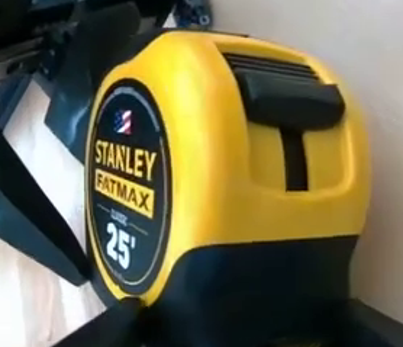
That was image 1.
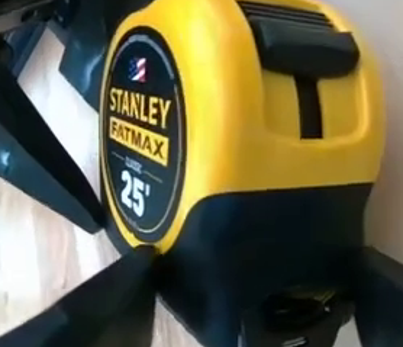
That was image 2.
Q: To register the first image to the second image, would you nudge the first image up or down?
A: up
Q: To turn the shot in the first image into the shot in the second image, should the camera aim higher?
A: no
